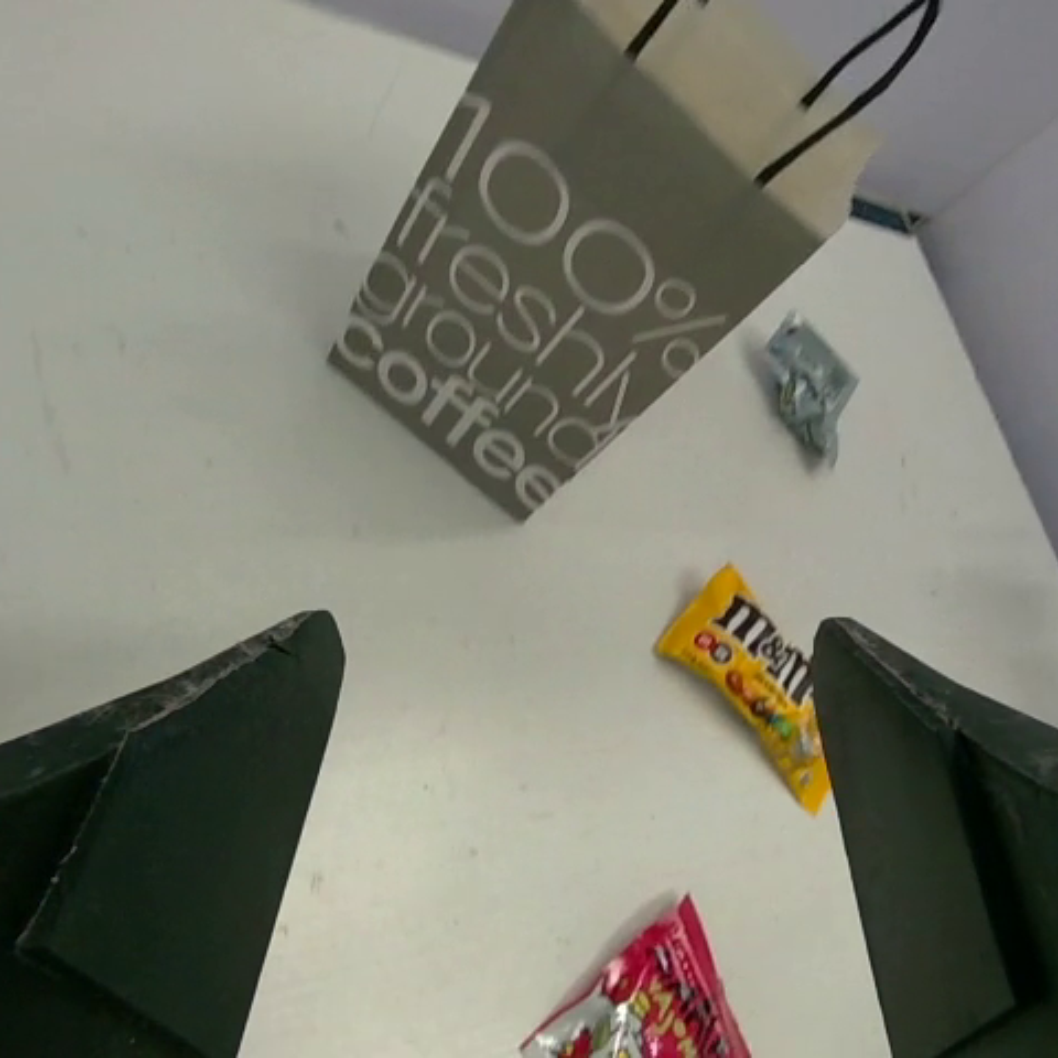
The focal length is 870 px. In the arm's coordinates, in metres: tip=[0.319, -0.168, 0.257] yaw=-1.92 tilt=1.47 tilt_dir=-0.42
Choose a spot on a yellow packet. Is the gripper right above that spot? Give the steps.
Yellow packet: at (719, 638)
Going straight down, the gripper lands at: (242, 866)
Offset right in the picture ~ 0.209 m
Offset up in the picture ~ 0.134 m
Picture right, in the arm's axes = (cos(yaw), sin(yaw)) = (cos(-1.92), sin(-1.92)) = (-0.342, -0.940)
Picture up, in the arm's axes = (-sin(yaw), cos(yaw)) = (0.940, -0.342)
Move = offset right * picture right + offset up * picture up = 0.209 * (-0.342, -0.940) + 0.134 * (0.940, -0.342) = (0.054, -0.242) m
Target = tip + move = (0.319, -0.168) + (0.054, -0.242) = (0.373, -0.410) m
Distance to move = sqrt(0.054**2 + (-0.242)**2) = 0.248 m
Lined up (within 0.02 m)? 0.248 >= 0.02, so no
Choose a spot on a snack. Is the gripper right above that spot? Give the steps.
Snack: at (655, 1003)
Going straight down, the gripper lands at: (242, 866)
Offset right in the picture ~ 0.176 m
Offset up in the picture ~ -0.039 m
Picture right, in the arm's axes = (cos(yaw), sin(yaw)) = (cos(-1.92), sin(-1.92)) = (-0.342, -0.940)
Picture up, in the arm's axes = (-sin(yaw), cos(yaw)) = (0.940, -0.342)
Move = offset right * picture right + offset up * picture up = 0.176 * (-0.342, -0.940) + (-0.039) * (0.940, -0.342) = (-0.097, -0.152) m
Target = tip + move = (0.319, -0.168) + (-0.097, -0.152) = (0.222, -0.320) m
Distance to move = sqrt((-0.097)**2 + (-0.152)**2) = 0.180 m
Lined up (within 0.02 m)? 0.180 >= 0.02, so no
